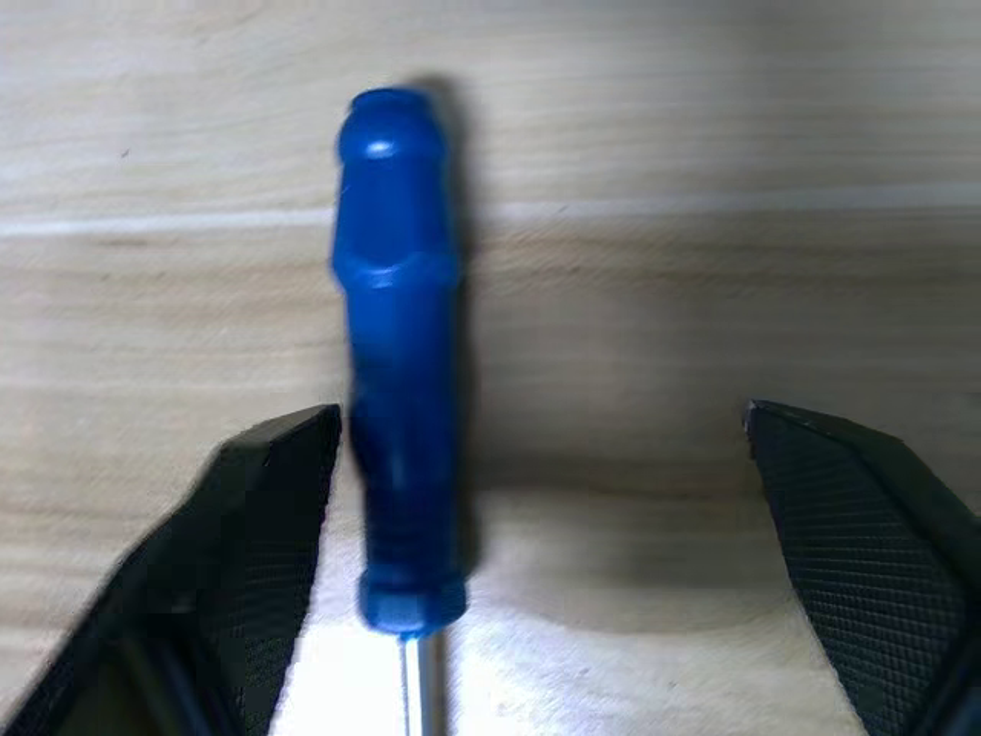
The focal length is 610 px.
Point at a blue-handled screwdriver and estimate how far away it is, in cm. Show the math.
Position in the image: (400, 353)
Opposite edges: (393, 88), (404, 702)
Span in pixels = √((404 − 393)² + (702 − 88)²) = 614 px
Physical span ≈ 10.6 cm
Distance = focal length × physical span / span in pixels = 610 × 10.6 / 614 = 10.5 cm
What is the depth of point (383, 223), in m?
0.097
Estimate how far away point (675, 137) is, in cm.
11.0
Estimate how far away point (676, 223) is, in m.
0.109
